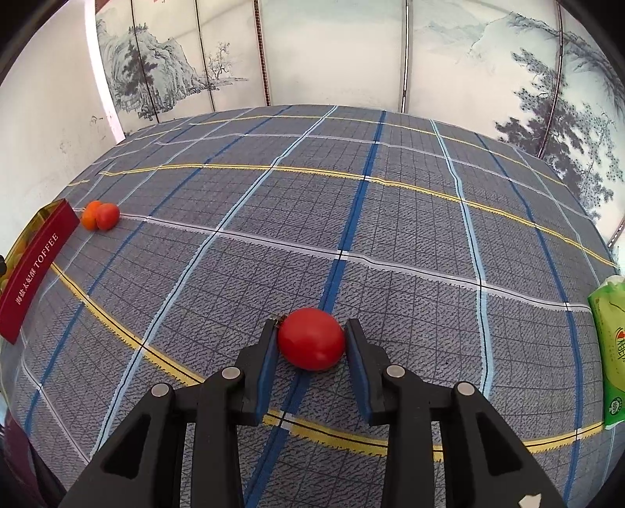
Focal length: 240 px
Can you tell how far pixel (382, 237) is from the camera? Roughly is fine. 7in
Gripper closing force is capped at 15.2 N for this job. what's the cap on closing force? 15.2 N
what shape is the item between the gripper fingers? It is round, close to a sphere.
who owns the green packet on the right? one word Unknown
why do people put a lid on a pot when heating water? A lid keeps the heat in so the water boils faster.
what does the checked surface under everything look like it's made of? It looks like woven fabric.
